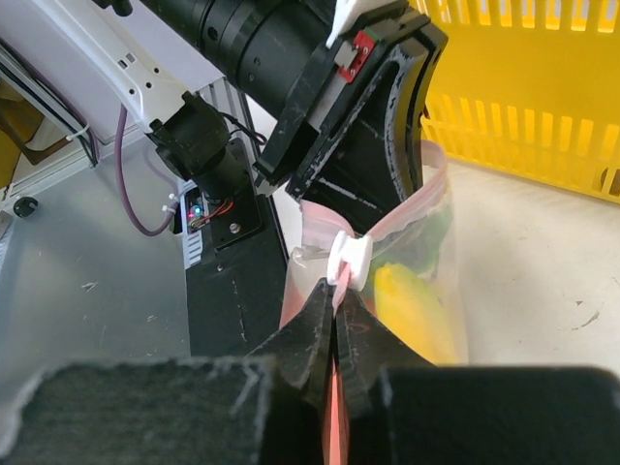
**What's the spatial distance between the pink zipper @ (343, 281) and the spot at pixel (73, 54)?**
762 millimeters

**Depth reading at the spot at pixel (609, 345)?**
305 millimeters

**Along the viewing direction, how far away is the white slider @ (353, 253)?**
135 millimeters

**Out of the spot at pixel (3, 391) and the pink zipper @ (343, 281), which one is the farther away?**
the spot at pixel (3, 391)

